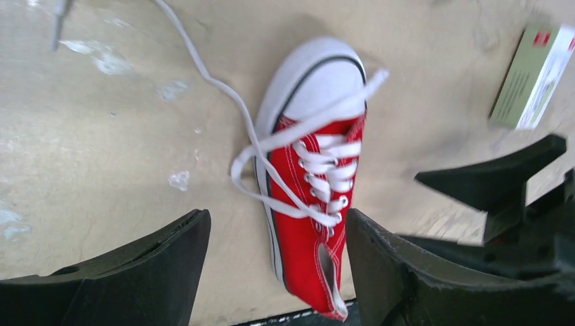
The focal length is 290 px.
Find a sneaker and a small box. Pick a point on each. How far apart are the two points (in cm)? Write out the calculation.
Sneaker: at (310, 121), depth ≈ 20.6 cm
Small box: at (546, 47), depth ≈ 30.8 cm
Difference across the image ≈ 27.6 cm
Depth difference = 30.8 - 20.6 = 10.2 cm
Distance = √(difference across the image² + depth difference²) = √(27.6² + 10.2²) = 29.4 cm
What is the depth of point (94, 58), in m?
0.17
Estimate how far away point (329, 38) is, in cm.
22.9
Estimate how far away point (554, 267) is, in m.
0.17
